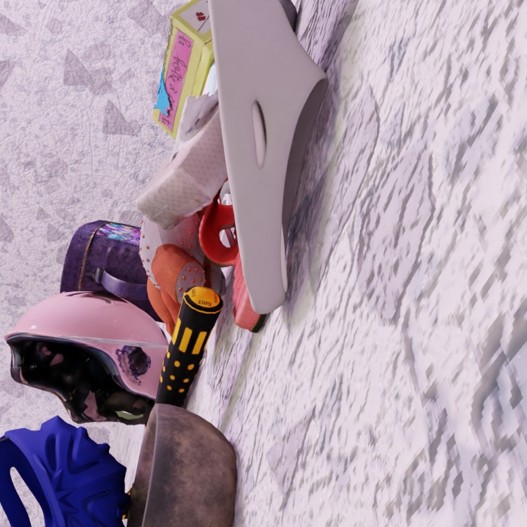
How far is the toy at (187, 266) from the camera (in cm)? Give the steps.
Edge pixels: (142, 219), (177, 316)
Real size ≈ 11.3 cm
Size in the image = sqrt((177 - 142)^2 + (316 - 219)^2) = 103 px
Focal length ≈ 670 px
Depth = focal length * real size / size in the image = 670 * 11.3 / 103 = 73.5 cm
